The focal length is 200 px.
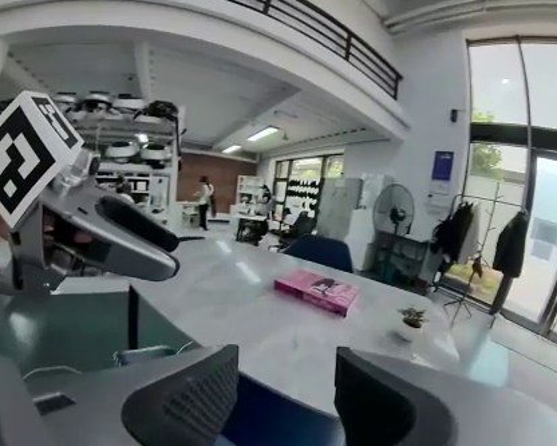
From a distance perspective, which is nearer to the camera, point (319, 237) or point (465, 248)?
point (319, 237)

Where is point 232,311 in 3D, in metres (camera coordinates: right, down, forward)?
(-0.118, 0.219, 0.474)

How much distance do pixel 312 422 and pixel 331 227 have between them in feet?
13.12

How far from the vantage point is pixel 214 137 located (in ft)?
17.95

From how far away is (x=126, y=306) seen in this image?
1463mm

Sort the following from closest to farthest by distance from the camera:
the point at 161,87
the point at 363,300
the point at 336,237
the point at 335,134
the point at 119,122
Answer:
the point at 363,300
the point at 119,122
the point at 161,87
the point at 336,237
the point at 335,134

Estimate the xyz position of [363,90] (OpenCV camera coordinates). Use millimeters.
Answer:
(1152, -1892, 2508)

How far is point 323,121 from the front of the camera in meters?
3.95

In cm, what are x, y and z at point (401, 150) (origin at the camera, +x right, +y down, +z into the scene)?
(221.2, -138.2, 332.1)

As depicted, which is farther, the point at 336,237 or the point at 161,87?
the point at 336,237

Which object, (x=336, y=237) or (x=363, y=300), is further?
(x=336, y=237)

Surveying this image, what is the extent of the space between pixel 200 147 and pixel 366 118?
4457mm

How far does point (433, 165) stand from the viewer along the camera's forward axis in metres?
2.83

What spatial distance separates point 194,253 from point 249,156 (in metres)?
5.54

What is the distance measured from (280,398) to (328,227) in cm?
404.4

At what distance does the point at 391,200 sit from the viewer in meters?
3.27

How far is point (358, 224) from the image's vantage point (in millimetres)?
3571

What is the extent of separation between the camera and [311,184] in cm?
507.7

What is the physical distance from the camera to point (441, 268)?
96.36 inches

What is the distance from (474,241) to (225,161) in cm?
592.9

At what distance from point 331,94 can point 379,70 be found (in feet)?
5.63

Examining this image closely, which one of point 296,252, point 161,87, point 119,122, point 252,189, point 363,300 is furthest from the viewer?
point 252,189

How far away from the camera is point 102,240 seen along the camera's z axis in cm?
14.1
